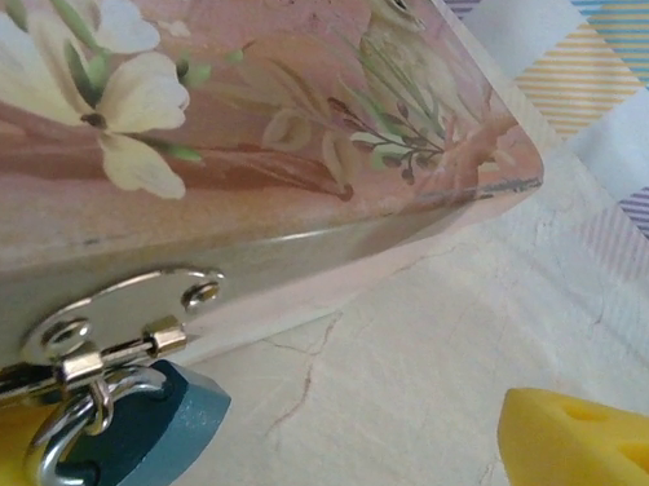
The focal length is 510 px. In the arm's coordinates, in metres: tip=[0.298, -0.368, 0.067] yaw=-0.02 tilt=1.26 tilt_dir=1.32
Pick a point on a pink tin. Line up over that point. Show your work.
Pink tin: at (212, 107)
Where the gripper would land: (184, 479)
Gap right in the image ~ -0.039 m (measured in the arm's xy plane; from this camera angle, the point appears right of the landing spot)
Gap up in the image ~ 0.026 m
Image right, in the arm's axes = (cos(yaw), sin(yaw)) = (cos(-0.02), sin(-0.02)) = (1.000, -0.020)
Image up, in the arm's axes = (-sin(yaw), cos(yaw)) = (0.020, 1.000)
Move = gap right * image right + gap up * image up = -0.039 * (1.000, -0.020) + 0.026 * (0.020, 1.000) = (-0.038, 0.027) m
Goal = tip + move = (0.298, -0.368) + (-0.038, 0.027) = (0.260, -0.341) m
Distance to move = sqrt((-0.038)**2 + 0.027**2) = 0.047 m
Already lined up (within 0.02 m)? 0.047 >= 0.02, so no
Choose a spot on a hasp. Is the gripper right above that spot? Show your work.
Hasp: at (122, 308)
Where the gripper would land: (184, 479)
Gap right in the image ~ -0.041 m
Gap up in the image ~ -0.001 m
Image right, in the arm's axes = (cos(yaw), sin(yaw)) = (cos(-0.02), sin(-0.02)) = (1.000, -0.020)
Image up, in the arm's axes = (-sin(yaw), cos(yaw)) = (0.020, 1.000)
Move = gap right * image right + gap up * image up = -0.041 * (1.000, -0.020) + (-0.001) * (0.020, 1.000) = (-0.041, 0.000) m
Goal = tip + move = (0.298, -0.368) + (-0.041, 0.000) = (0.257, -0.368) m
Distance to move = sqrt((-0.041)**2 + 0.000**2) = 0.041 m
Lined up (within 0.02 m)? 0.041 >= 0.02, so no
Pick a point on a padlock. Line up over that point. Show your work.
Padlock: at (141, 438)
Where the gripper would land: (184, 479)
Gap right in the image ~ -0.027 m
Gap up in the image ~ -0.008 m (measured in the arm's xy plane; from this camera angle, the point appears above the landing spot)
Image right, in the arm's axes = (cos(yaw), sin(yaw)) = (cos(-0.02), sin(-0.02)) = (1.000, -0.020)
Image up, in the arm's axes = (-sin(yaw), cos(yaw)) = (0.020, 1.000)
Move = gap right * image right + gap up * image up = -0.027 * (1.000, -0.020) + (-0.008) * (0.020, 1.000) = (-0.027, -0.007) m
Goal = tip + move = (0.298, -0.368) + (-0.027, -0.007) = (0.271, -0.375) m
Distance to move = sqrt((-0.027)**2 + (-0.007)**2) = 0.028 m
Already lined up (within 0.02 m)? 0.028 >= 0.02, so no
